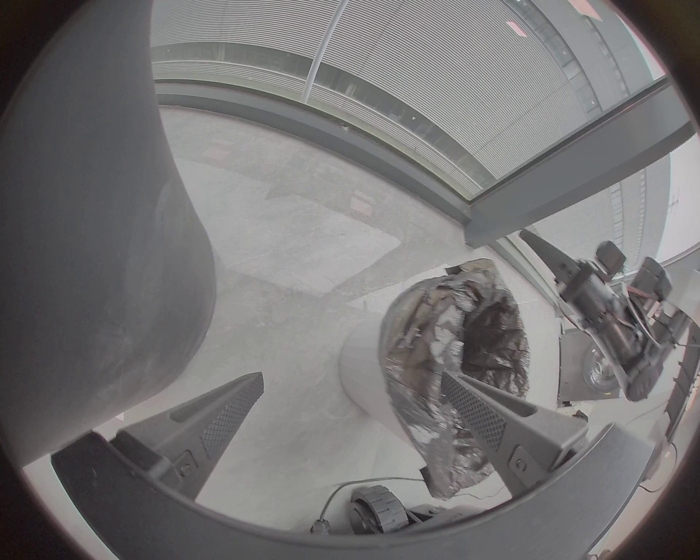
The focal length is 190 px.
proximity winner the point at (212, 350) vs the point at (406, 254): point at (212, 350)
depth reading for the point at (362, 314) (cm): 34.7
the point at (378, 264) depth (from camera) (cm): 36.2
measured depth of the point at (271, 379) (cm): 28.3
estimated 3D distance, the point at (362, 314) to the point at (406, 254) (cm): 16.3
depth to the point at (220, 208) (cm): 26.0
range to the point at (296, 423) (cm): 27.9
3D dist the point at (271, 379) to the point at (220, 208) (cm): 29.5
